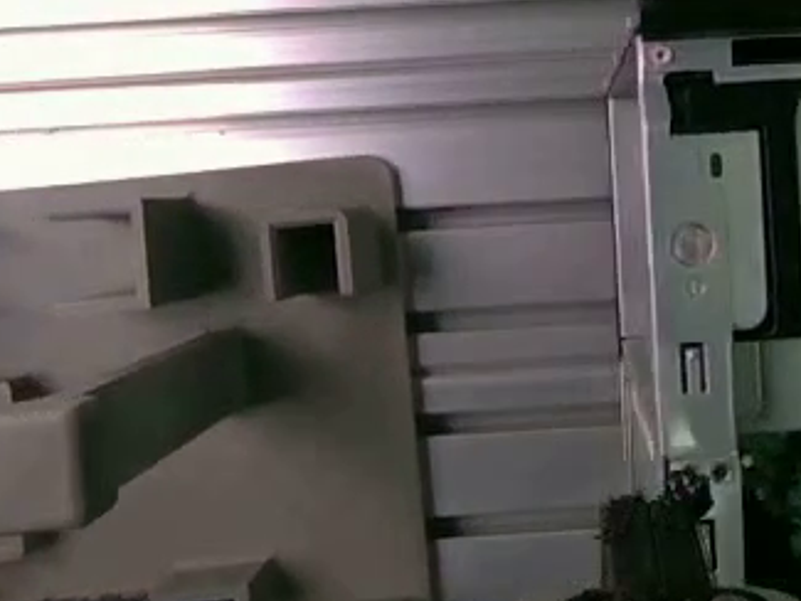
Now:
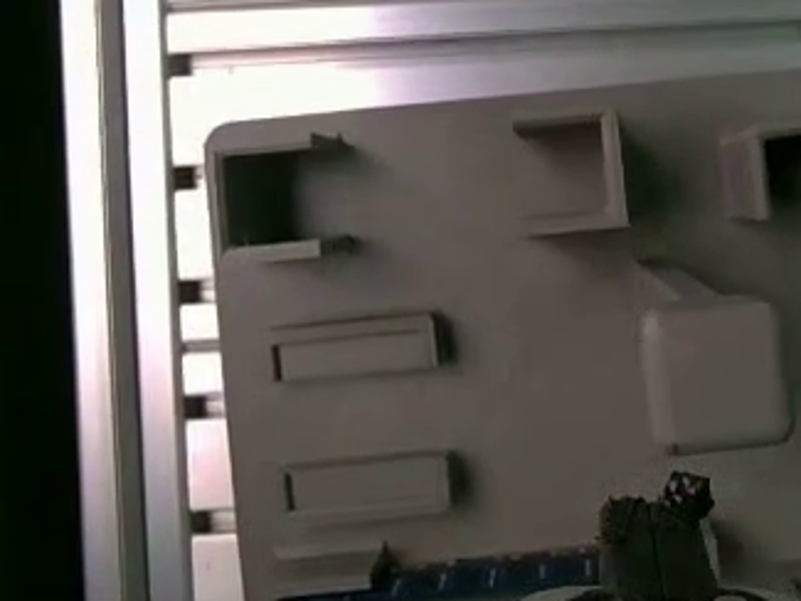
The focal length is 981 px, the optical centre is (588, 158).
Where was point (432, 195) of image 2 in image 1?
[26, 270]
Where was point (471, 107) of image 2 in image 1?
[62, 191]
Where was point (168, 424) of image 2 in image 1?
out of view
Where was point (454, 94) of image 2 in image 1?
[55, 178]
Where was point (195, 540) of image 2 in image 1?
out of view
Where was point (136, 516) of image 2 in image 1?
out of view
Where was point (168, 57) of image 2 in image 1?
out of view
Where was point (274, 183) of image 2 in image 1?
out of view
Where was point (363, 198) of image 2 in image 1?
out of view
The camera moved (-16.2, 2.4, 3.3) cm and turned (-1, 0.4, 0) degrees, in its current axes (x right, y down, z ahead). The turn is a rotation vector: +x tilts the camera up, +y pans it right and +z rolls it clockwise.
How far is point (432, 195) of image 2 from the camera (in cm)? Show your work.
Match in image 1: (26, 270)
Lens distortion: small
With the camera's turn undone = (26, 270) rotated by (1, -0.4, 0) degrees = (18, 253)
Parallax in x = 18 - 432 = -414 px
Pixels from centre = 18 - 588 = -570 px
Depth = (focal length * move right - pixels from centre * move ahead) / parallax = (981 * (-16.2) - (-570) * 3.3) / (-414) = (-15892.2 - (-1881)) / (-414) = -14011.2 / (-414) = 33.8 cm
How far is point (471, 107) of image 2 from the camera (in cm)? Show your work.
Match in image 1: (62, 191)
Lens distortion: small
With the camera's turn undone = (62, 191) rotated by (1, -0.4, 0) degrees = (53, 174)
Parallax in x = 53 - 471 = -418 px
Pixels from centre = 53 - 588 = -535 px
Depth = (focal length * move right - pixels from centre * move ahead) / parallax = (981 * (-16.2) - (-535) * 3.3) / (-418) = (-15892.2 - (-1765.5)) / (-418) = -14126.7 / (-418) = 33.8 cm
